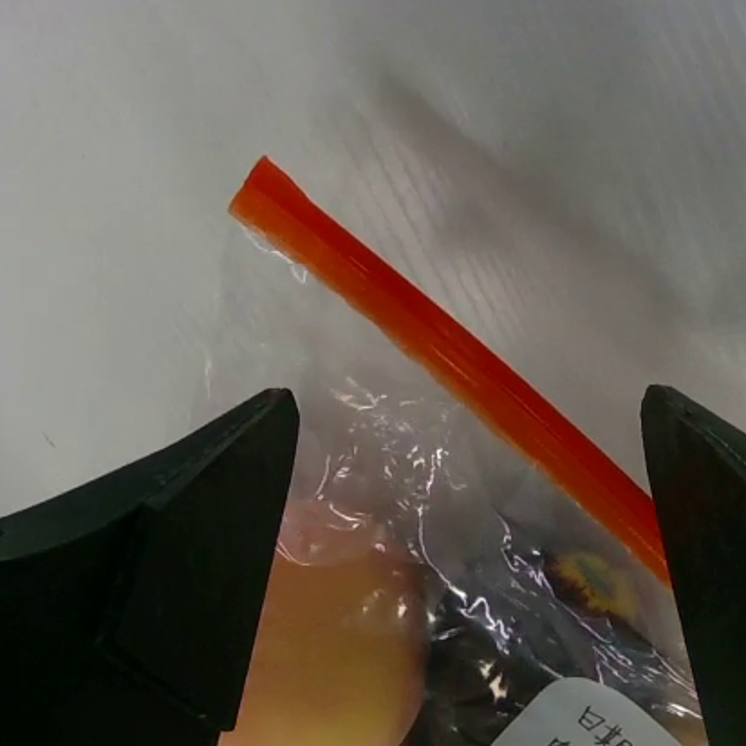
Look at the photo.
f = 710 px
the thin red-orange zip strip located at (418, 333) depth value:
13.7 centimetres
